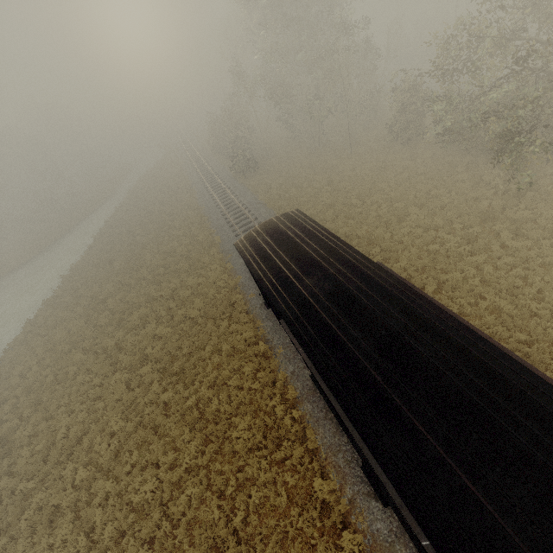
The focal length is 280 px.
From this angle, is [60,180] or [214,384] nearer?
[214,384]

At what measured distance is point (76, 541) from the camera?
10703mm

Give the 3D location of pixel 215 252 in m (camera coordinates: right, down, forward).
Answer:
(-5.08, -1.98, 23.06)

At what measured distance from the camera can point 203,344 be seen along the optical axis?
1614 centimetres

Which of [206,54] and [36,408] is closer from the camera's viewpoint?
[36,408]

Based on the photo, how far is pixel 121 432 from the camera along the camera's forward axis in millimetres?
13914

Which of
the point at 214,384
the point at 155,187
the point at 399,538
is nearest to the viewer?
the point at 399,538

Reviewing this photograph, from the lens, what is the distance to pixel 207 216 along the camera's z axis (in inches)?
1122

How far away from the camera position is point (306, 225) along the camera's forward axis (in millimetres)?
11547

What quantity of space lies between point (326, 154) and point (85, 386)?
96.9 ft

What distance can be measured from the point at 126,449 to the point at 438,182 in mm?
24701

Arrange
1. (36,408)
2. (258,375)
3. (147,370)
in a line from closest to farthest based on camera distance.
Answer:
(258,375), (147,370), (36,408)

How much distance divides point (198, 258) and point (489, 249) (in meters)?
20.0

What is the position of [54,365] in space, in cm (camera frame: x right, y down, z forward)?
(-1585, 631, 1970)

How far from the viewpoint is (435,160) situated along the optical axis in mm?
21812

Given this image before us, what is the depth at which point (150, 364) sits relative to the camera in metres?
16.2

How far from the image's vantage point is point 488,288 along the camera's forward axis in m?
12.7

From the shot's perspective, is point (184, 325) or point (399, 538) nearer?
point (399, 538)

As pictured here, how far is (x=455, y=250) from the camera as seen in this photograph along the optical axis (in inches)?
583
